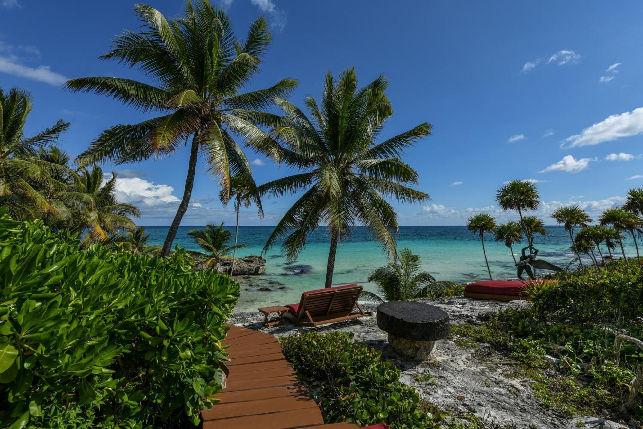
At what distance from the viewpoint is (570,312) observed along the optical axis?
5.62 metres

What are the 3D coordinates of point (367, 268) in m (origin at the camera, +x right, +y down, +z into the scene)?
(5.09, 5.92, 29.89)

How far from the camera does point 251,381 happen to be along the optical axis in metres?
2.69

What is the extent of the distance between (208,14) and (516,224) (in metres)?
27.2

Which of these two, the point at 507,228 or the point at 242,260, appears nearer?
the point at 507,228

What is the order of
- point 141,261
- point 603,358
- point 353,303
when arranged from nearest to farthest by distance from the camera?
1. point 141,261
2. point 603,358
3. point 353,303

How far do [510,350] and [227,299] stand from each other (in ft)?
17.6

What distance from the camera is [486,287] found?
9109 mm

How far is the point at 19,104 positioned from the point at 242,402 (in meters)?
22.1

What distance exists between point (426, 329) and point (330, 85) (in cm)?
1014

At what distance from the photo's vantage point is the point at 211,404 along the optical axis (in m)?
2.06

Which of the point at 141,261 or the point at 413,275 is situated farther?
the point at 413,275

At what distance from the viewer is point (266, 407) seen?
232 centimetres

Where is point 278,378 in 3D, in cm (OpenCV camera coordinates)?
(-43, 166, 276)

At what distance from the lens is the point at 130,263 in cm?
237

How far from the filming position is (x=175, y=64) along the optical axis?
32.2 feet

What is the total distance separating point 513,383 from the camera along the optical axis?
3.96 m

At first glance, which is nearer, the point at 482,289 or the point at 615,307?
the point at 615,307

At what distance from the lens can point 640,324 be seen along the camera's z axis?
16.6 feet

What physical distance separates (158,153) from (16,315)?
8.76 meters

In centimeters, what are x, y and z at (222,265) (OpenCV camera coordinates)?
(-990, 507, 2723)

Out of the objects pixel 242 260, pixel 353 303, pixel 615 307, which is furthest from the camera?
pixel 242 260

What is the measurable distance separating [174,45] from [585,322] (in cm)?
1361
